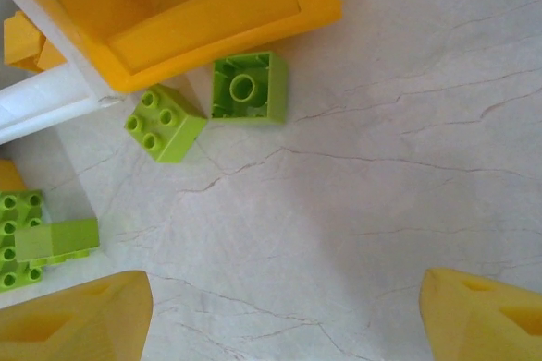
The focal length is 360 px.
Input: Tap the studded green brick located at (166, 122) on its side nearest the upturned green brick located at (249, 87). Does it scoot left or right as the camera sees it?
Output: Left
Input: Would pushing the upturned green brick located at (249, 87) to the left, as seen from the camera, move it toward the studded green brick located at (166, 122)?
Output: Yes
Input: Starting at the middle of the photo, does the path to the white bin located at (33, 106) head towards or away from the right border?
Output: Away from
